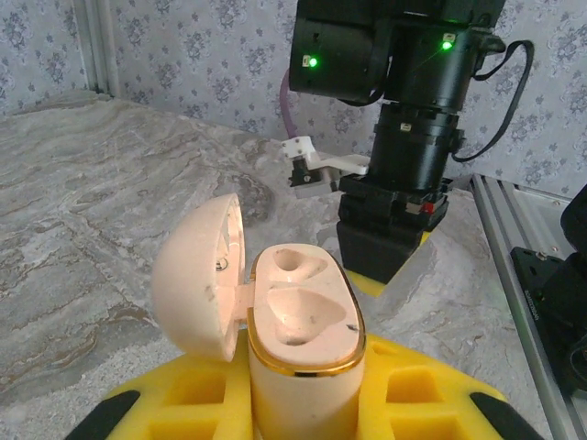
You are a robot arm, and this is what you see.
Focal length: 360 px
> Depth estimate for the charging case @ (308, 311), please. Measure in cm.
7.0 cm.
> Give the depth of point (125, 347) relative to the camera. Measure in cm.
27.6 cm.
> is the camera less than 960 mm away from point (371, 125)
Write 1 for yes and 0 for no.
1
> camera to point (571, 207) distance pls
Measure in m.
0.322 m.
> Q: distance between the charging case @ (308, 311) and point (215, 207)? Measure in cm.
2.9 cm.
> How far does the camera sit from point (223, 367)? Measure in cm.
6.9 cm.
